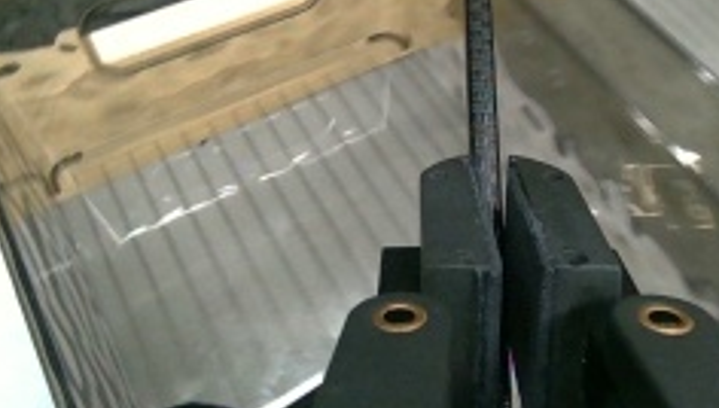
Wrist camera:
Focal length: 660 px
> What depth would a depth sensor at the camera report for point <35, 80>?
22.7 cm
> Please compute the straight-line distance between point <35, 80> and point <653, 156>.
19.6 cm
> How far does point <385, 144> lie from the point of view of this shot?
25.8 cm
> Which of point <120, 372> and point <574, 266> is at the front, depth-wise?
point <574, 266>
